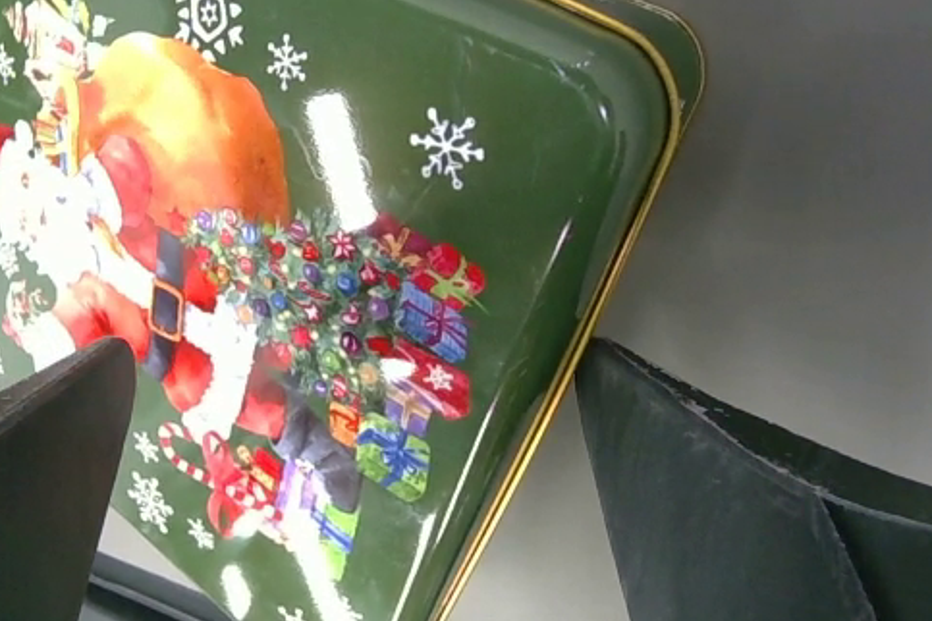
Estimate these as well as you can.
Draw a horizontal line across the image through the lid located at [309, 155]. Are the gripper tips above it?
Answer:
no
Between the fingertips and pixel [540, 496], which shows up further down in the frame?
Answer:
pixel [540, 496]
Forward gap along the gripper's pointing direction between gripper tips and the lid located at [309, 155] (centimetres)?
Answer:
1.9 cm
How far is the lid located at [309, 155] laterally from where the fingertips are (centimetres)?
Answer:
left by 0.7 cm
